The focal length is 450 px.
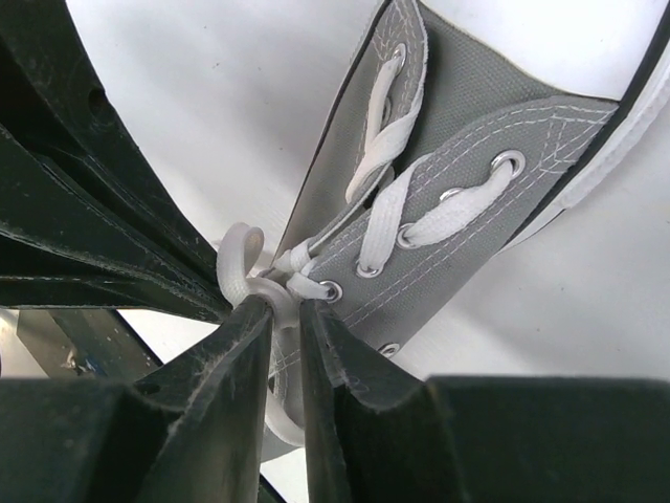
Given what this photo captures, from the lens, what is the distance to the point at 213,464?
6.4 centimetres

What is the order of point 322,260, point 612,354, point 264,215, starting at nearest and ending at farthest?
point 322,260 → point 612,354 → point 264,215

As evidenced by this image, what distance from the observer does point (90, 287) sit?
142mm

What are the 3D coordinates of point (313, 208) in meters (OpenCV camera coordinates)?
(-0.009, -0.017, 0.178)

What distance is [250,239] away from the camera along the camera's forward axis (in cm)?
15.3

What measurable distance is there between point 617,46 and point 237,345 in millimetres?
141

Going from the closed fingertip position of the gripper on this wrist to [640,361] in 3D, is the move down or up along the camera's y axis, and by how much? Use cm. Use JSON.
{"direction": "down", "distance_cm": 2.0}

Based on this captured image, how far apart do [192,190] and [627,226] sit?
0.668 ft

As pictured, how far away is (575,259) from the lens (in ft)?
0.552

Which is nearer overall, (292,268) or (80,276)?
(80,276)

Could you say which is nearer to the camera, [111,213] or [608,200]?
[111,213]

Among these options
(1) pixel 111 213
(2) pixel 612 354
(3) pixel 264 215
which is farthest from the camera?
(3) pixel 264 215

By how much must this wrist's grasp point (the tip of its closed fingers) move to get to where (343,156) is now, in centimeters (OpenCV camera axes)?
(2.0, -5.3, 1.9)

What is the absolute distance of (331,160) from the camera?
0.171 m

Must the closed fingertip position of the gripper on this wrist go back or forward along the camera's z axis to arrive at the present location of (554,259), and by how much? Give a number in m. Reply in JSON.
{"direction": "forward", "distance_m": 0.023}

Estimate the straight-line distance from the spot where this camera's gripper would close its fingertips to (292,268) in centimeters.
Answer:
1.3

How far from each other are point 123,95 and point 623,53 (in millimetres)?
250

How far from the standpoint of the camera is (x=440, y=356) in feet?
0.664

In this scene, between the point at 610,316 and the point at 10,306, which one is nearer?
the point at 10,306

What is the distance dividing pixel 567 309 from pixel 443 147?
0.086 metres

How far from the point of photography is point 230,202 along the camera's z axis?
240 millimetres

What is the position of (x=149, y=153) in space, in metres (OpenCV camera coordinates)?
(-0.113, -0.059, 0.263)

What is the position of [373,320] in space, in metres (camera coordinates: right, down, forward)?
(0.013, 0.024, 0.159)

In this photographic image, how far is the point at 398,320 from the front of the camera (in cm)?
15.9

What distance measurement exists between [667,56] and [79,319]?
0.381m

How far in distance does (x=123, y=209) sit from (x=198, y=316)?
0.050 meters

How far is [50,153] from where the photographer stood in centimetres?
10.2
